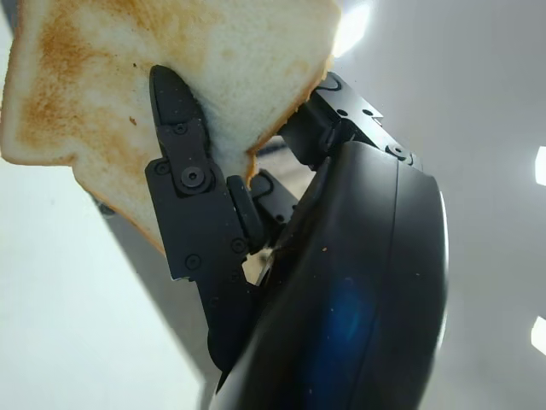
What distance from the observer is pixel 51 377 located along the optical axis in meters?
0.320

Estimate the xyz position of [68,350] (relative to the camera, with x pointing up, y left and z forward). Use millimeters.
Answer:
(-204, 270, 346)

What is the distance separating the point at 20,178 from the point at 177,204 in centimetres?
43.8

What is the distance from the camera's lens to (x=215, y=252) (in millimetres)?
75

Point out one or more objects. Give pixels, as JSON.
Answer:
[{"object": "toast", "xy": [120, 85]}]

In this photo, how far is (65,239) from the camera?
39.3cm

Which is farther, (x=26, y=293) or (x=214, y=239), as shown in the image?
(x=26, y=293)

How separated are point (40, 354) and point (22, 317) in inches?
2.07

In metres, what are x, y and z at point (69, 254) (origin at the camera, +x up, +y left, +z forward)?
(-0.081, 0.300, 0.390)

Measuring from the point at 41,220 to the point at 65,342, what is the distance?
17.5cm

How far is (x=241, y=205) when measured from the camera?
0.083m

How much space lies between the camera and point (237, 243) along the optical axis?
0.250 ft

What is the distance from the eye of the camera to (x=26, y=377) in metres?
0.297

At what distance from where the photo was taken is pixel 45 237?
1.217 feet

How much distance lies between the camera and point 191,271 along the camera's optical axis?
7.3cm

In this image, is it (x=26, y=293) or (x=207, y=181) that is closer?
(x=207, y=181)

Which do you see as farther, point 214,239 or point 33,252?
point 33,252

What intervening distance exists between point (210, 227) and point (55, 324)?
412 millimetres
